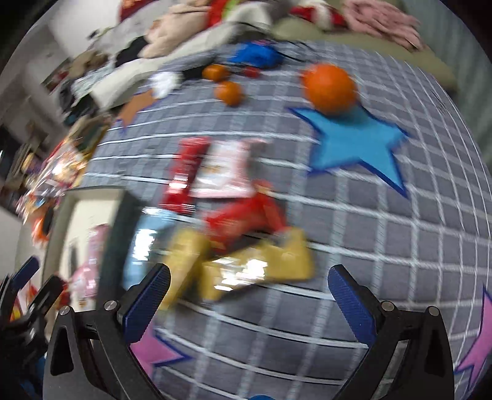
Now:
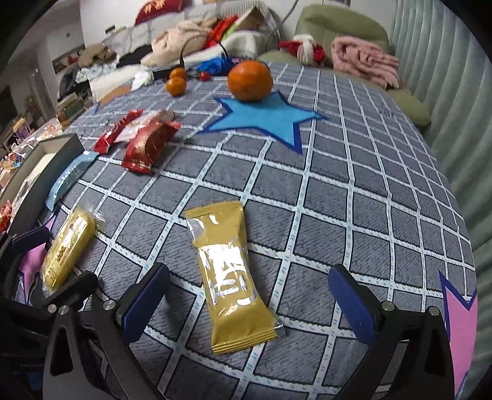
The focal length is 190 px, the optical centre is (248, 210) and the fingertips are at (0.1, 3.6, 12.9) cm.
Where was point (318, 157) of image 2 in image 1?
[422, 201]
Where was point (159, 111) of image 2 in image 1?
[241, 143]
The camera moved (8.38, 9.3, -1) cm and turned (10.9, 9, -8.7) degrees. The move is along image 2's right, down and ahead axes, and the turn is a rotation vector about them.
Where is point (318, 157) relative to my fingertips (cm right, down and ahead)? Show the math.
In image 1: (422, 201)
Lens distortion: too large to triangulate
Depth by eye ≈ 17.1 cm
Right of the camera ≈ 6.9 cm
Down from the camera ≈ -5.1 cm
From the fingertips = (right, down, depth) - fingertips = (6.9, -5.1, 17.1) - (0.1, 3.6, 12.9) = (6.8, -8.7, 4.2) cm
Would closing now pinch that exact spot? no
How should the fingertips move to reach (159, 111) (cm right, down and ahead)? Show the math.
In image 1: (241, 143)
Lens distortion: too large to triangulate
Depth by eye ≈ 19.4 cm
Right of the camera ≈ -11.0 cm
Down from the camera ≈ -12.2 cm
From the fingertips = (right, down, depth) - fingertips = (-11.0, -12.2, 19.4) - (0.1, 3.6, 12.9) = (-11.1, -15.8, 6.5) cm
Would closing now pinch that exact spot? no
